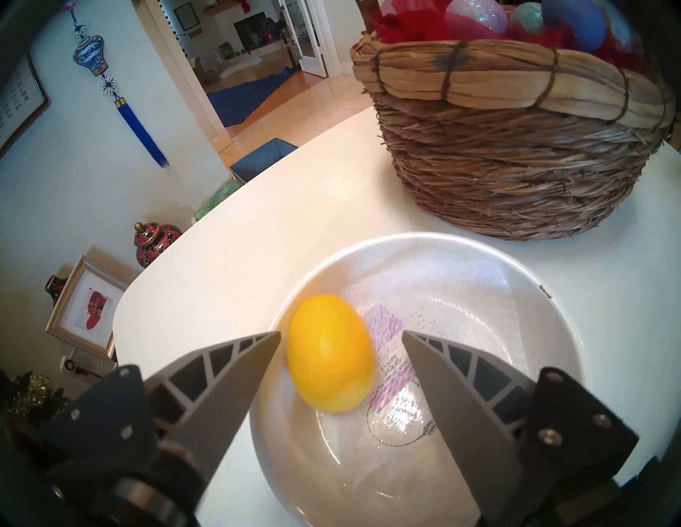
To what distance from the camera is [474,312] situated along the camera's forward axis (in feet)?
0.442

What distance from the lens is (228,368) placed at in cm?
8.2

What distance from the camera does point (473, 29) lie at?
118 millimetres

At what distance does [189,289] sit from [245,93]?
4.062 meters

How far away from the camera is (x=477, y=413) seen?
0.066 meters

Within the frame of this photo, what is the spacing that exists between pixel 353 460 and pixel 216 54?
5.675 meters

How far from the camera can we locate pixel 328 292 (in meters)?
0.144

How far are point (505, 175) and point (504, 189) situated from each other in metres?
0.010

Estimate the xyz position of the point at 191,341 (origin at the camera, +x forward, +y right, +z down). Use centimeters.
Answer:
(19.7, -12.0, 6.4)

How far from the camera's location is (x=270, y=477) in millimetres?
89

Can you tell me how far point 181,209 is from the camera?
46.97 inches

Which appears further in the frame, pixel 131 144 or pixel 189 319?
pixel 131 144

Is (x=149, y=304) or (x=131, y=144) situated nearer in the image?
(x=149, y=304)

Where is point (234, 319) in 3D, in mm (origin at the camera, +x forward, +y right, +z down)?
(200, -83, 45)

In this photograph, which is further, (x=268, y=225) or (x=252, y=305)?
(x=268, y=225)

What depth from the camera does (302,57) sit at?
3160 mm

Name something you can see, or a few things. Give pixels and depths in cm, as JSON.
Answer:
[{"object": "low white bowl", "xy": [552, 313], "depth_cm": 10.1}, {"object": "yellow easter egg", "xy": [329, 353], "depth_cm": 10.7}]

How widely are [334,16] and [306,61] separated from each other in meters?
0.905
